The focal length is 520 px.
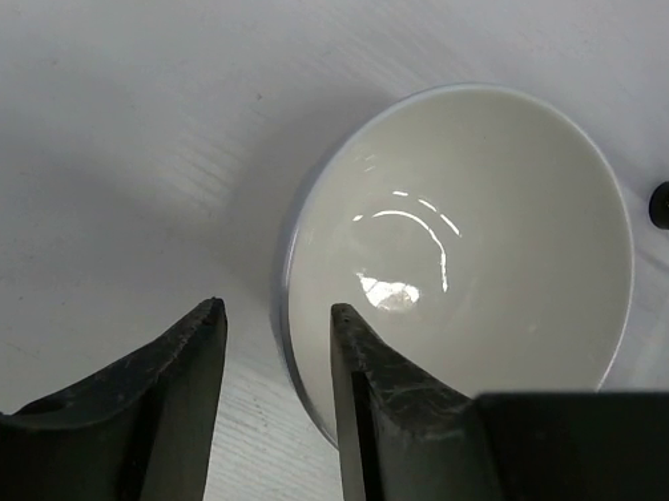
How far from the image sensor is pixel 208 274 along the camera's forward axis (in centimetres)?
18.9

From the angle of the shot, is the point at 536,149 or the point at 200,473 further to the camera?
the point at 536,149

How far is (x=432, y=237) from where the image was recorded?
0.193 meters

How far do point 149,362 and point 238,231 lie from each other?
0.328ft

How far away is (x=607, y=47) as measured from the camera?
9.27 inches

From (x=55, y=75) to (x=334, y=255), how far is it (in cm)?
11.0

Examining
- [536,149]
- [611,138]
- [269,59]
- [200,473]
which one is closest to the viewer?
[200,473]

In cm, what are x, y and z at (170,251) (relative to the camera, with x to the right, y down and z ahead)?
(-5.9, 0.0, 18.4)

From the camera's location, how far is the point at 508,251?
186mm

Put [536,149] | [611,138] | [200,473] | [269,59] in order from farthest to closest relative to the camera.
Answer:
1. [611,138]
2. [269,59]
3. [536,149]
4. [200,473]

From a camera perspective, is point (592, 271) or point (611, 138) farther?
point (611, 138)

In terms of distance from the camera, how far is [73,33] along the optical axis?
0.538 feet

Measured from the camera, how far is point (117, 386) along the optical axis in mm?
83

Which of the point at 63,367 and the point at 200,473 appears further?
the point at 63,367

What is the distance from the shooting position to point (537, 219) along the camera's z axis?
177mm

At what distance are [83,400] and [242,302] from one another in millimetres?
120

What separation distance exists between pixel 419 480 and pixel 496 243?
147 millimetres

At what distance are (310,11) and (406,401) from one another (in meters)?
0.157

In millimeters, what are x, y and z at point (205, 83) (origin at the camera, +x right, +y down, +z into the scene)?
(-45, -59, 180)

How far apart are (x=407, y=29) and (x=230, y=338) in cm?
13.6

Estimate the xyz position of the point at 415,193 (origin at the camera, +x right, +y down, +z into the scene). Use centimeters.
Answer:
(2.8, -2.0, 18.6)

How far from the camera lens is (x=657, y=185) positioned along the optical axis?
0.255 metres

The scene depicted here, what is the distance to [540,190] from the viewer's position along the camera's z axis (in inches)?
6.77
